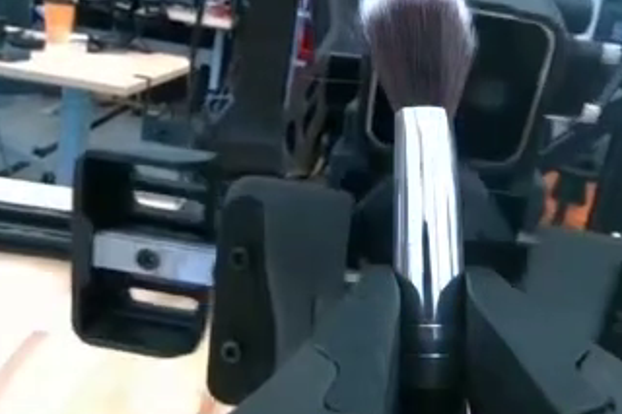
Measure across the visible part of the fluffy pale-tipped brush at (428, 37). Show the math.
Physical size ≈ 2.0 cm
Edge pixels: (370, 52), (470, 27)
Size in the image = √((470 - 370)² + (52 - 27)²) = 103 px
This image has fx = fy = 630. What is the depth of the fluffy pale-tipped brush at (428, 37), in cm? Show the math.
Depth = focal length · physical size / size in the image = 630 · 2.0 / 103 = 12.2 cm
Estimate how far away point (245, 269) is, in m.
0.14
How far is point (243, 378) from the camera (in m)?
0.15
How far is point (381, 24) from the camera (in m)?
0.12
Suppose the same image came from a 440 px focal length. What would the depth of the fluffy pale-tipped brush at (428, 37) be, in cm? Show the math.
Depth = focal length · physical size / size in the image = 440 · 2.0 / 103 = 8.5 cm
